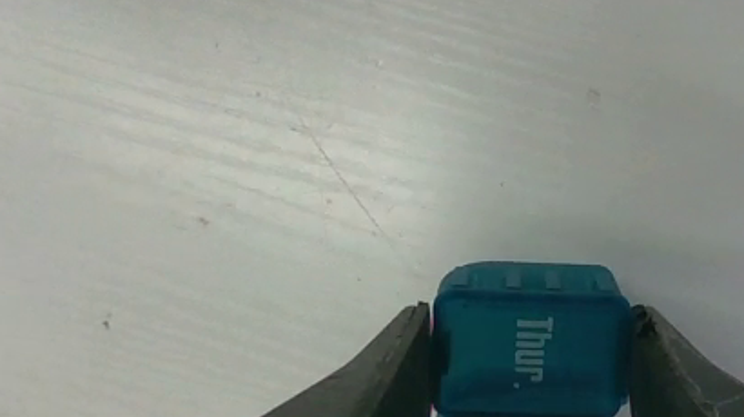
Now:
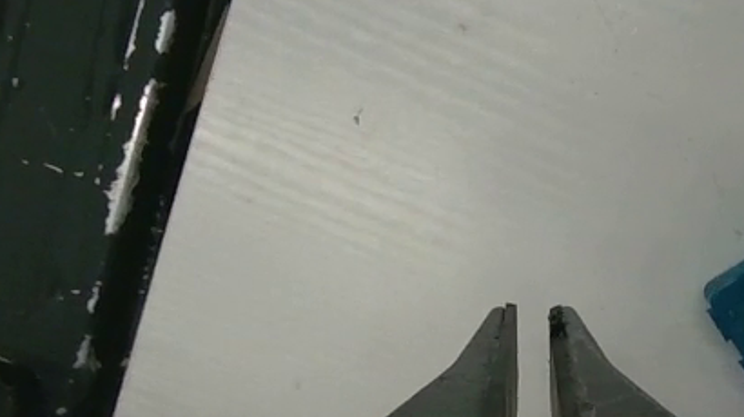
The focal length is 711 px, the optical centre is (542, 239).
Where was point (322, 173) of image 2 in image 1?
[80, 379]
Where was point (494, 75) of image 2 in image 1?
[248, 267]
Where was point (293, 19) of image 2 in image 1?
[19, 222]
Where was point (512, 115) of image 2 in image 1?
[275, 307]
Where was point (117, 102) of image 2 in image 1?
out of view
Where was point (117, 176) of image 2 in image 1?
out of view
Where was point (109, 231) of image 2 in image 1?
out of view
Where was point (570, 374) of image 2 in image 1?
on the gripper
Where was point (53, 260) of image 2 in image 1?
out of view
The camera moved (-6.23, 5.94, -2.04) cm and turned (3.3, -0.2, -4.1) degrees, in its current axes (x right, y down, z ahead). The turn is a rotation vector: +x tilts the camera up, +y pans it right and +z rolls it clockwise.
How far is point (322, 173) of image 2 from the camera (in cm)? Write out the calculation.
Match in image 1: (80, 379)
Lens distortion: small
Without the rotation = (80, 379) rotated by (-3.3, 0.2, 4.1) degrees = (68, 388)
Parallax in x = 68 - 322 = -254 px
Pixels from centre = 68 - 542 = -474 px
Depth = (focal length * move right - pixels from centre * move ahead) / parallax = (711 * (-6.23) - (-474) * (-2.04)) / (-254) = (-4429.53 - 966.96) / (-254) = -5396.49 / (-254) = 21.2 cm
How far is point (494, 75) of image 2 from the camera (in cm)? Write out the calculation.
Match in image 1: (248, 267)
Lens distortion: small
Without the rotation = (248, 267) rotated by (-3.3, 0.2, 4.1) degrees = (247, 287)
Parallax in x = 247 - 494 = -247 px
Pixels from centre = 247 - 542 = -295 px
Depth = (focal length * move right - pixels from centre * move ahead) / parallax = (711 * (-6.23) - (-295) * (-2.04)) / (-247) = (-4429.53 - 601.8) / (-247) = -5031.33 / (-247) = 20.4 cm
